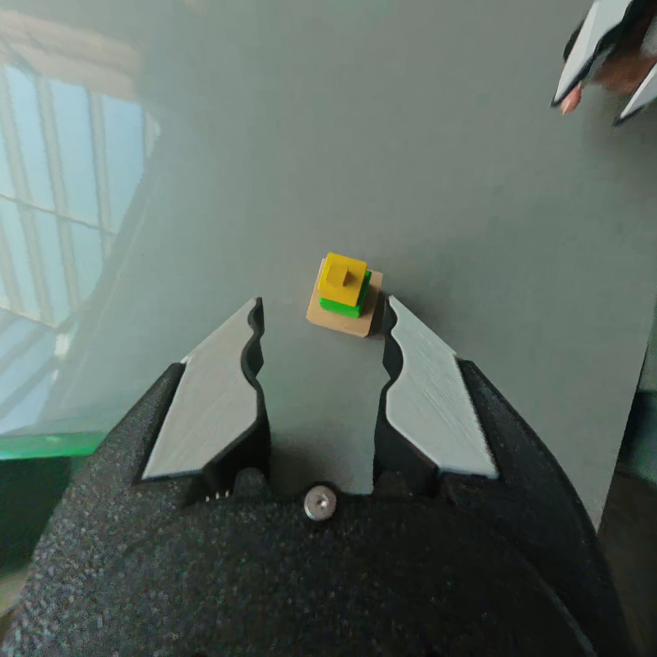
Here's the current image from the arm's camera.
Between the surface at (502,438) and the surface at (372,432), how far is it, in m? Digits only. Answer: 0.200
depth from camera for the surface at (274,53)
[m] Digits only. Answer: 0.296
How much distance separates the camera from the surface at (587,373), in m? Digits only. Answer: 0.251
